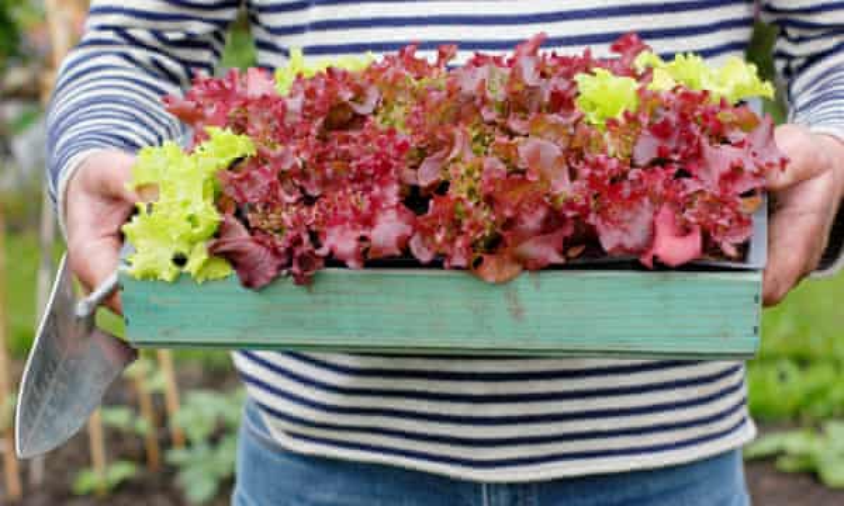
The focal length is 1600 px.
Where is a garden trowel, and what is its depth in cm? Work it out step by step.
Pixel: (66, 367)
Edges: (38, 454), (114, 273)
Apparent size = sqrt((114 - 38)^2 + (454 - 273)^2) = 196 px
Physical size ≈ 15.8 cm
Distance from the camera = focal length * physical size / apparent size = 1600 * 15.8 / 196 = 129.0 cm
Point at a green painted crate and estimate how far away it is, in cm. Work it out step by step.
Pixel: (459, 314)
Edges: (127, 314), (757, 314)
Apparent size = 757 - 127 = 630 px
Physical size ≈ 47.4 cm
Distance from the camera = focal length * physical size / apparent size = 1600 * 47.4 / 630 = 120.4 cm
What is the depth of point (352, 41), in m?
1.440
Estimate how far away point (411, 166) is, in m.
1.236
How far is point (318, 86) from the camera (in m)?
1.279
